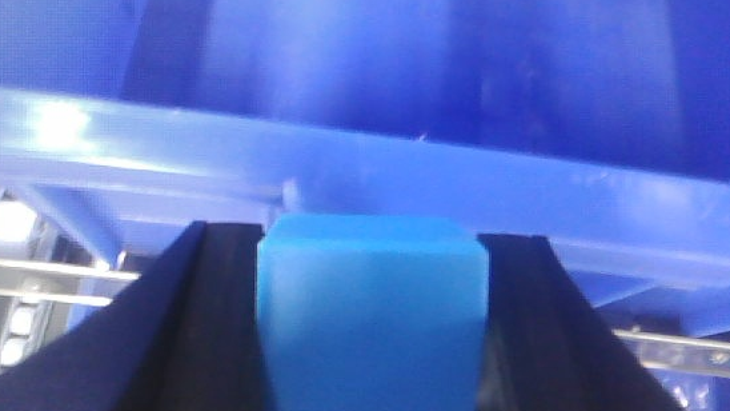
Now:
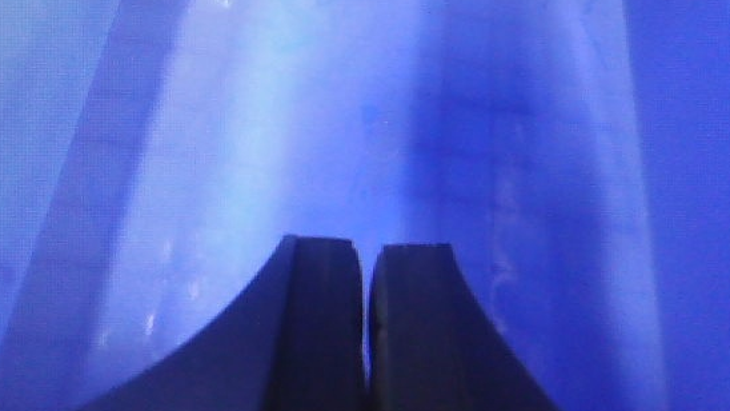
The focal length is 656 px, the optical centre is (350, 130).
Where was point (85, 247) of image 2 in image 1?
[187, 5]
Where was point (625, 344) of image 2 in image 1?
[644, 87]
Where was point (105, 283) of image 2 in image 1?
[206, 31]
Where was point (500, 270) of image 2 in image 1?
[534, 30]
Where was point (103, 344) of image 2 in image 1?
[208, 73]
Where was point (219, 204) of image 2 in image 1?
out of view
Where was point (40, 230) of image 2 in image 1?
out of view
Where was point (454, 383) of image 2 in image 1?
on the gripper
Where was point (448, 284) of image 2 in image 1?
on the gripper
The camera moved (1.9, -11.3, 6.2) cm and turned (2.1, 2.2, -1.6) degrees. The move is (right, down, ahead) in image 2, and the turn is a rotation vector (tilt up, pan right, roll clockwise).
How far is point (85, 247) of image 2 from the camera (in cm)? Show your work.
Match in image 1: (187, 5)
Lens distortion: small
With the camera's turn undone = (187, 5) rotated by (-2.1, -2.2, 1.6) degrees = (164, 24)
Shift in y = 24 - 247 = -223 px
Pixels from centre = 24 - 130 = -106 px
Depth = (focal length * move down - pixels from centre * move ahead) / shift = (656 * (-11.3) - (-106) * 6.2) / (-223) = (-7412.8 - (-657.2)) / (-223) = -6755.6 / (-223) = 30.3 cm
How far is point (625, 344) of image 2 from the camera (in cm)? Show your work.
Match in image 1: (644, 87)
Lens distortion: small
With the camera's turn undone = (644, 87) rotated by (-2.1, -2.2, 1.6) degrees = (615, 119)
Shift in y = 119 - 344 = -225 px
Pixels from centre = 119 - 130 = -11 px
Depth = (focal length * move down - pixels from centre * move ahead) / shift = (656 * (-11.3) - (-11) * 6.2) / (-225) = (-7412.8 - (-68.2)) / (-225) = -7344.6 / (-225) = 32.6 cm
